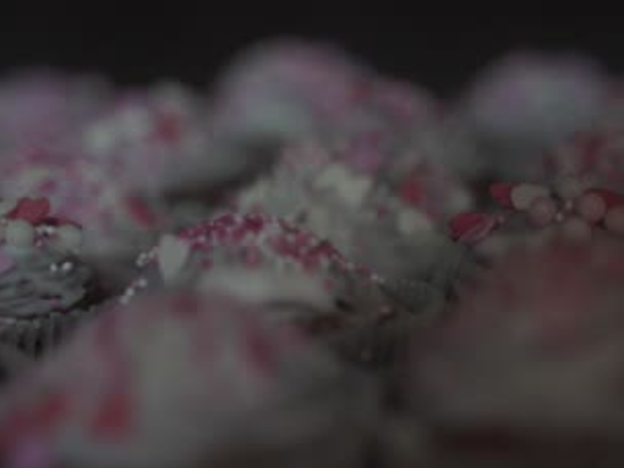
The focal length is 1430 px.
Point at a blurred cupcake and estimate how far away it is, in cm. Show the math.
Location: (274, 278)
Opposite edges: (142, 253), (399, 315)
Apparent size = √((399 − 142)² + (315 − 253)²) = 264 px
Physical size ≈ 5.9 cm
Distance from the camera = focal length × physical size ÷ apparent size = 1430 × 5.9 ÷ 264 = 32.0 cm
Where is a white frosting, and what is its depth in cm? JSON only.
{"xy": [169, 393], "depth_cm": 26.2}
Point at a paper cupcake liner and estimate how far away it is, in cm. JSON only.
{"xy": [29, 337], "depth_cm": 33.9}
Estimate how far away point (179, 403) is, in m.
0.261
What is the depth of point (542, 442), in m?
0.260
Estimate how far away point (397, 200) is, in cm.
40.0
